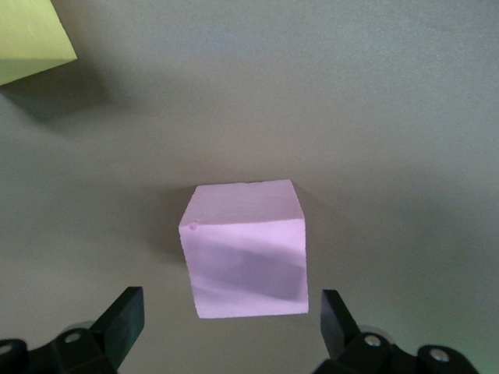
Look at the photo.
grip width for the pink block at (245, 249):
62 millimeters
depth reading for the pink block at (245, 249):
150 millimeters
